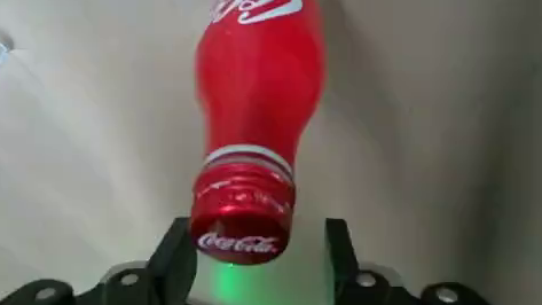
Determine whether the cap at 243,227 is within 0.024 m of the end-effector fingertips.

no

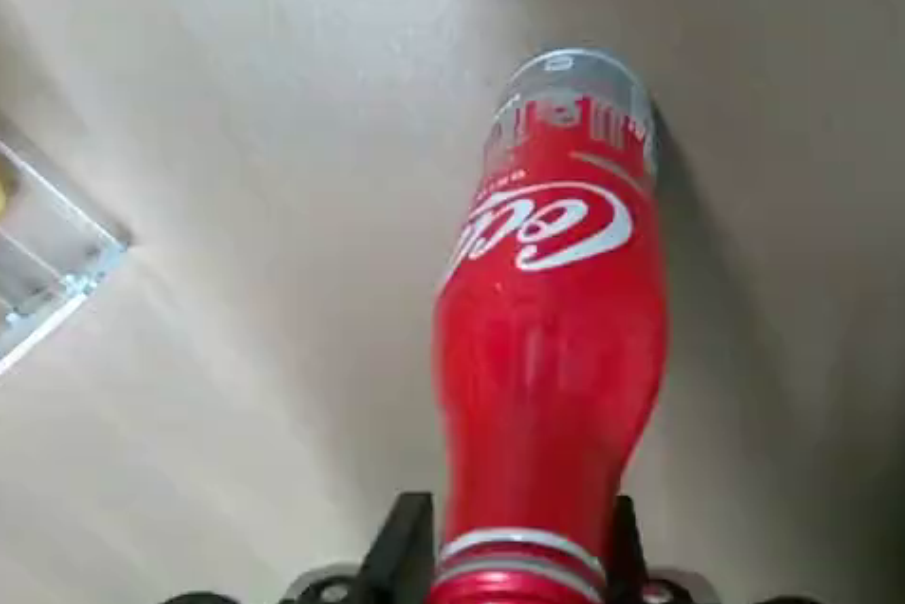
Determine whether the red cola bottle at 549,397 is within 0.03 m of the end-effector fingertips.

no

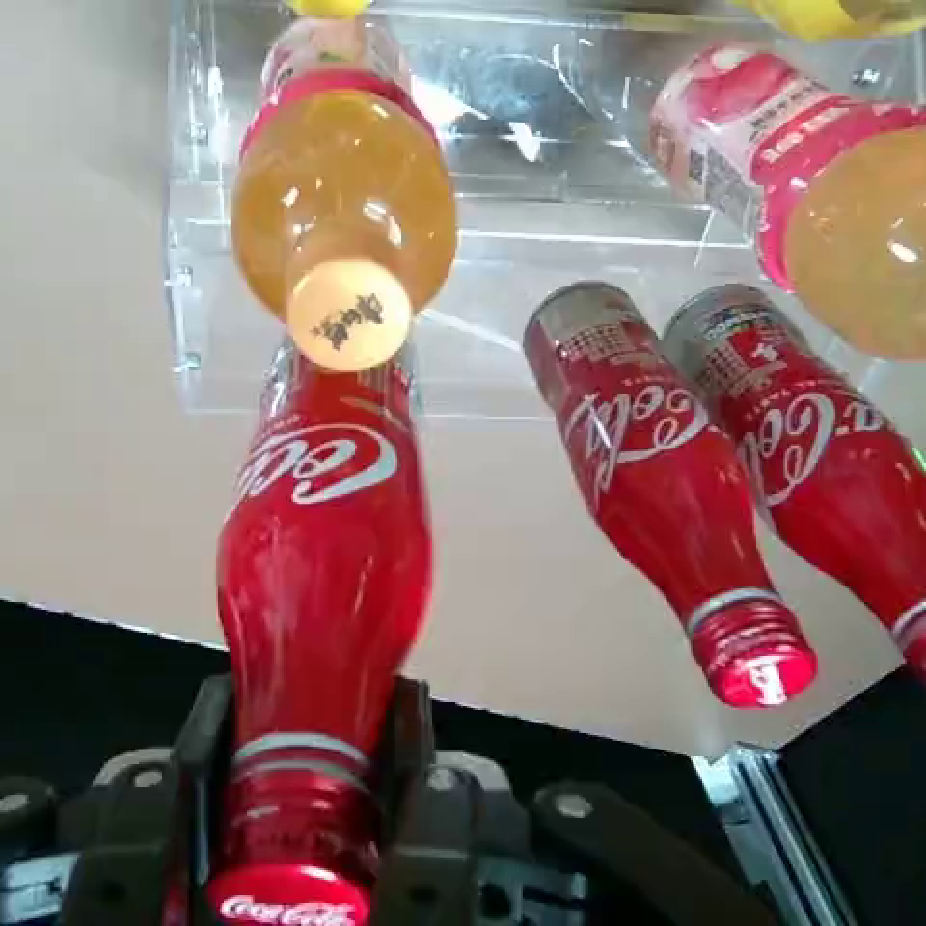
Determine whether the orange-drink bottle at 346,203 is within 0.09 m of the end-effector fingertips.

no

